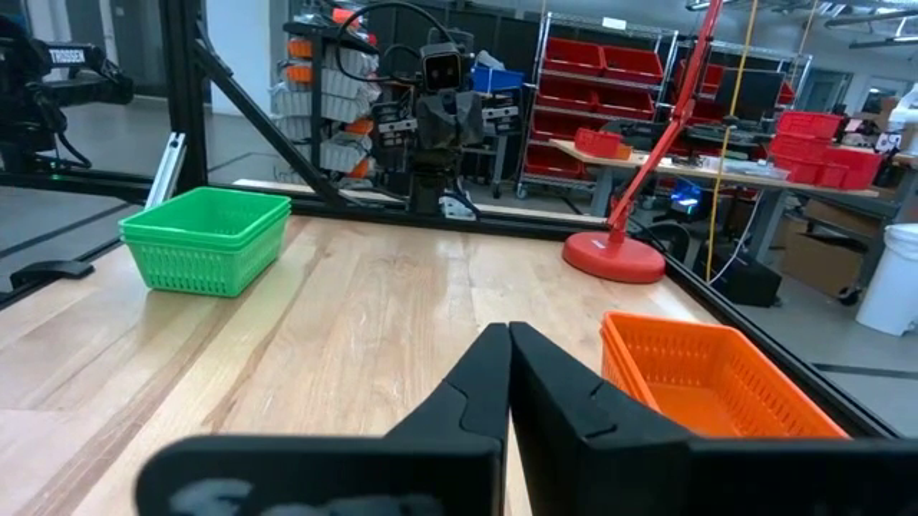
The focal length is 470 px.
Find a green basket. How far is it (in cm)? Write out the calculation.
Location: (202, 241)
Edge pixels: (123, 231), (278, 249)
Size in pixels = √((278 − 123)² + (249 − 231)²) = 156 px
Actual size ≈ 15.1 cm
Depth = focal length × actual size / size in pixels = 470 × 15.1 / 156 = 45.5 cm
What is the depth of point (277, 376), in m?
0.358
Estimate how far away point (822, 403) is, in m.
0.405
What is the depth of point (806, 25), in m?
3.985
